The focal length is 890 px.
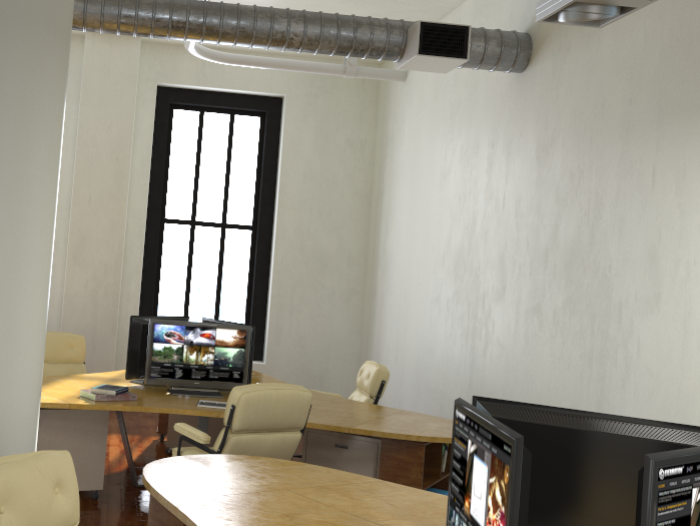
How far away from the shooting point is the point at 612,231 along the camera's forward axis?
19.7 ft

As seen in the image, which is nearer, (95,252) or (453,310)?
(453,310)

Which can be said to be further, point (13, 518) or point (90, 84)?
point (90, 84)

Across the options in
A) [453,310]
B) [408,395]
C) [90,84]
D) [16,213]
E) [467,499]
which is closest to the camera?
[467,499]

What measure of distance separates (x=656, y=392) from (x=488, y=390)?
2.23 metres

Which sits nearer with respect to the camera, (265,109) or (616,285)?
(616,285)

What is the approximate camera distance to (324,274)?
1109 cm

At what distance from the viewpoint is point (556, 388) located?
21.5 feet

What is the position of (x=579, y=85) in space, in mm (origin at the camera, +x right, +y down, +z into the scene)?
(1547, -1229, 6548)

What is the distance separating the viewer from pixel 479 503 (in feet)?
9.44

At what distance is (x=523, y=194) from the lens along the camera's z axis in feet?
23.8

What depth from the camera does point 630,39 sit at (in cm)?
598

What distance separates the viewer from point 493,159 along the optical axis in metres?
7.83

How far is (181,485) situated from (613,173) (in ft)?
11.8

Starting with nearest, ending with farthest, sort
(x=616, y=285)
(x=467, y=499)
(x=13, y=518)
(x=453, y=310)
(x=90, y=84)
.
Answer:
(x=13, y=518), (x=467, y=499), (x=616, y=285), (x=453, y=310), (x=90, y=84)

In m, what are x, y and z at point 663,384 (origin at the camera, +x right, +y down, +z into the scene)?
(1.70, 0.67, 5.41)

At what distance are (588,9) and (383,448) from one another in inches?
128

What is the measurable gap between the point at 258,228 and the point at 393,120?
6.82 ft

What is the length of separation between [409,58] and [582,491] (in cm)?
437

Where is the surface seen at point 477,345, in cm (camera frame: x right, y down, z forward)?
(104, 69, 786)

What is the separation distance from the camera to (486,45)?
23.6ft

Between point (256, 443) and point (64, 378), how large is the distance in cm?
221

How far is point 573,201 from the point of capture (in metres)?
6.51
